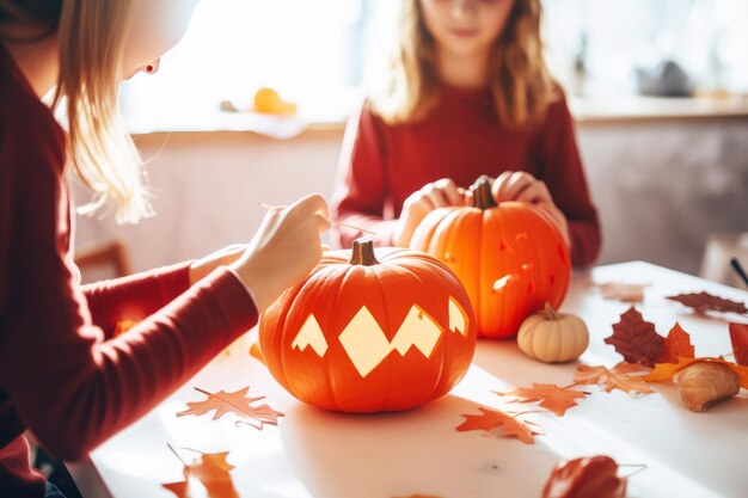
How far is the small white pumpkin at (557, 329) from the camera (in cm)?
92.5
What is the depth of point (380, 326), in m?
0.794
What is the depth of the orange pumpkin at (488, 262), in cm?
102.1
